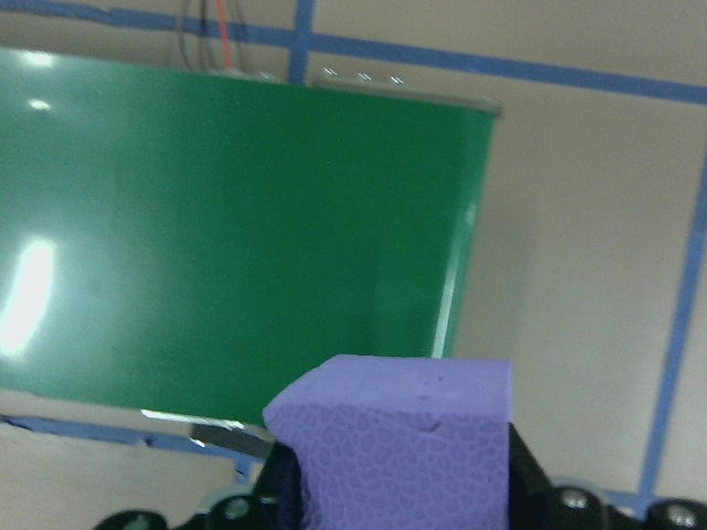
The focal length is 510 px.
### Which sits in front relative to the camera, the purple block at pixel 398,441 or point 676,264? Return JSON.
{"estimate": "purple block at pixel 398,441"}

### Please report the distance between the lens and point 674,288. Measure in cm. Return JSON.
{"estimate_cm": 28.9}

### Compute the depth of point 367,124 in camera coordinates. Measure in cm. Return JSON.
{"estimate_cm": 21.5}

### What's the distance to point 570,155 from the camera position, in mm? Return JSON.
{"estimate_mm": 281}

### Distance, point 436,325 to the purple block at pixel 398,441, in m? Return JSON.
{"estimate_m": 0.093}

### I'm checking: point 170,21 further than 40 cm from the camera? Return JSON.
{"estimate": false}

